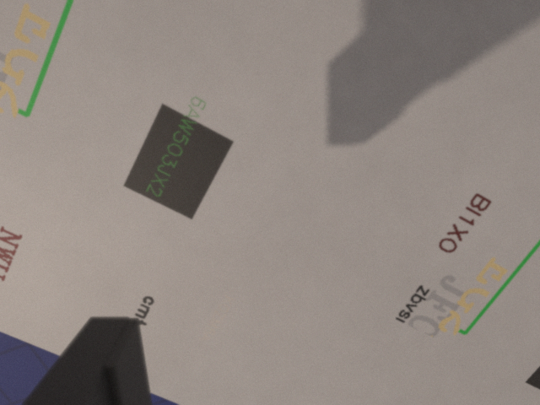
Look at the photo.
<question>Is the sheet of paper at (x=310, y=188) on the gripper's right or left side?</question>
<answer>left</answer>
<question>Tell me the horizontal and vertical moves to align the end effector with the spot at (x=71, y=19). (in centimetres)</question>
<answer>7.4 centimeters to the left; 6.2 centimeters up</answer>
<question>Project the fingertip-to-sheet of paper vector onto the approach axis: how long is it? (in centimetres)</question>
<answer>6.4 centimeters</answer>
<question>How far forward is the spot at (x=347, y=142), measured from the fingertips along where the gripper points? (in centimetres)</question>
<answer>6.4 centimeters</answer>
